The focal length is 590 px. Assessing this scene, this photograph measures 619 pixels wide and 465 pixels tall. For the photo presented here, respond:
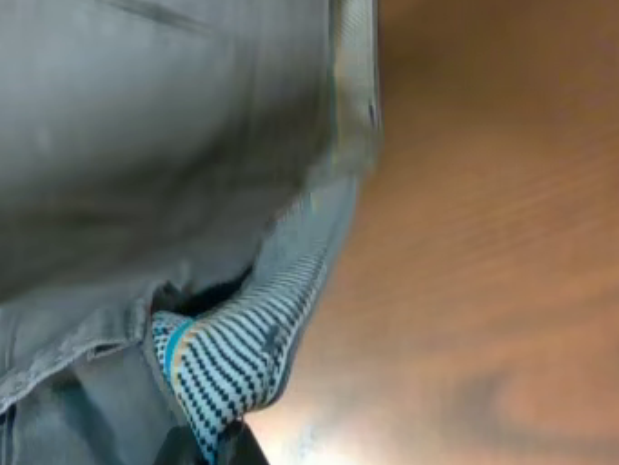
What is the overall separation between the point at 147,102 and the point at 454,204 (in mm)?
167

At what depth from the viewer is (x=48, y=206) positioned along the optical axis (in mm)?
316

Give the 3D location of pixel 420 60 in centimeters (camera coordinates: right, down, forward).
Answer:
(5.2, -8.4, 30.7)

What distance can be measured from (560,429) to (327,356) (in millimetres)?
108

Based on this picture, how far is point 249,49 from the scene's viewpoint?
311 mm

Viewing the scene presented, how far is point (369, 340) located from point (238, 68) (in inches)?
6.12

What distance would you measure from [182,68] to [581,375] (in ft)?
0.81

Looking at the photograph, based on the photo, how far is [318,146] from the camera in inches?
12.15

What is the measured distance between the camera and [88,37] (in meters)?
0.32

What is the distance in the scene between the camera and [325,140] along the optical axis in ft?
1.01

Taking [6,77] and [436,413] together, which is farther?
[6,77]

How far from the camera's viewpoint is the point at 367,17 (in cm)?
30.9

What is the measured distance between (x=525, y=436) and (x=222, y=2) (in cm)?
26.2

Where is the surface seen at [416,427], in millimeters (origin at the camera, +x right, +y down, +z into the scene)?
(50, 95, 294)

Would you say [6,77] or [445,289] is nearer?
[445,289]

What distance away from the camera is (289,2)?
31.1 cm

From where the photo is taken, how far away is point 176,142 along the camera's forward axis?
12.35 inches

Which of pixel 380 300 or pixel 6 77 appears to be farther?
pixel 6 77

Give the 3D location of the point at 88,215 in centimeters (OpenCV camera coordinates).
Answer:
(-12.3, -1.0, 31.3)

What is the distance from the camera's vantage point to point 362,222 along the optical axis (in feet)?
1.00

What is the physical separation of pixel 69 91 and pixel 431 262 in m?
0.22
